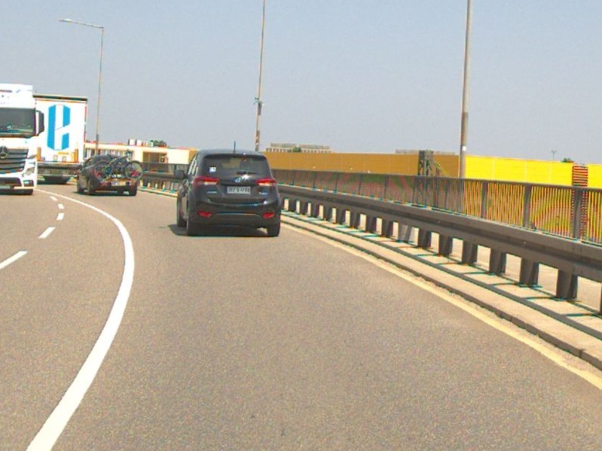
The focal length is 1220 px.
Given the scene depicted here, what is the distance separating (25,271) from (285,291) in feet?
12.3

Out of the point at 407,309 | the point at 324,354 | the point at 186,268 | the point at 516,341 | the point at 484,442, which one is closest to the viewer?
the point at 484,442

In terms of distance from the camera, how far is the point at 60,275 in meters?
14.9

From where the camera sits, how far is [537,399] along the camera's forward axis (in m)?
7.84

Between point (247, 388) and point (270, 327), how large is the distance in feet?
9.57

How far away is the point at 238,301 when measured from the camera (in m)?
12.6

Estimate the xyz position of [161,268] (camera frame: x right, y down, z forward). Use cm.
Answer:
(-180, 53, 1580)

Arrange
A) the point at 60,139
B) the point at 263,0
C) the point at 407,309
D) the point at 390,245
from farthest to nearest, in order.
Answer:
the point at 60,139
the point at 263,0
the point at 390,245
the point at 407,309

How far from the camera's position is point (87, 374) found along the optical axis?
8332mm

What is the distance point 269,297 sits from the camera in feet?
42.0

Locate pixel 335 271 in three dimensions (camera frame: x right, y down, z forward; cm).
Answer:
(45, 57, 1588)

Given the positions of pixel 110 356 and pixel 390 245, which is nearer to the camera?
pixel 110 356

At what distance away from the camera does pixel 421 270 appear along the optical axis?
51.6 ft

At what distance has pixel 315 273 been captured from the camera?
15.5m

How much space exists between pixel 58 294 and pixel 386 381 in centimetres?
567

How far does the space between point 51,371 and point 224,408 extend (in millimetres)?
1778

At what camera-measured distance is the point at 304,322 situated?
36.4 ft

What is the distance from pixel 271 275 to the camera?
15.1 meters

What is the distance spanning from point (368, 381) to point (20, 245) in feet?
39.1

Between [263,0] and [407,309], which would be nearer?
[407,309]

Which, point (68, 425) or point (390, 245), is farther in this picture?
point (390, 245)

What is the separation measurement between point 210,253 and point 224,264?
1.96m

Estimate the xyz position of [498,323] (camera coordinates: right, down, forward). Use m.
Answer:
(1.82, 0.86, 11.26)
